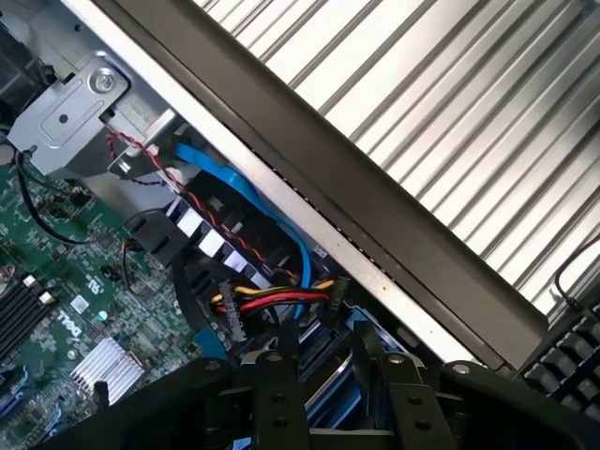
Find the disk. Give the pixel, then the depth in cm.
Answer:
(339, 397), 21.2 cm

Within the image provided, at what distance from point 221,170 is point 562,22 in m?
0.387

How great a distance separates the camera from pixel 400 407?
0.264 ft

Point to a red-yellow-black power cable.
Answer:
(272,298)

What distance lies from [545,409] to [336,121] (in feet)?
1.014

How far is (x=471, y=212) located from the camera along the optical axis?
0.343 metres

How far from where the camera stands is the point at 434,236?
16.8 cm

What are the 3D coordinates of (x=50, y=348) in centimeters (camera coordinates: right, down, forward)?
(-21.7, 10.4, 31.7)

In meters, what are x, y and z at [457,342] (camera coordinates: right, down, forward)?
(0.070, 0.051, 0.164)

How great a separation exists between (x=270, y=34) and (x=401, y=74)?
13.6 cm

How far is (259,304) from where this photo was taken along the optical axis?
14.5 cm

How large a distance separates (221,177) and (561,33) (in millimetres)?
382

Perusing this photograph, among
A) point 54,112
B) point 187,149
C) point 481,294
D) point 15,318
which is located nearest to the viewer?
point 481,294

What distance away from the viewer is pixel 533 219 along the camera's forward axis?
1.118 feet

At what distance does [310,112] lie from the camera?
17.8 cm

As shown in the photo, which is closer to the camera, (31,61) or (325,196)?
(325,196)

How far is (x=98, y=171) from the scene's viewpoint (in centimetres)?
28.1

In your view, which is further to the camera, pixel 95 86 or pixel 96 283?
pixel 96 283

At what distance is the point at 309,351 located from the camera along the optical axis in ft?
0.604

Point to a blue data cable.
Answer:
(232, 178)
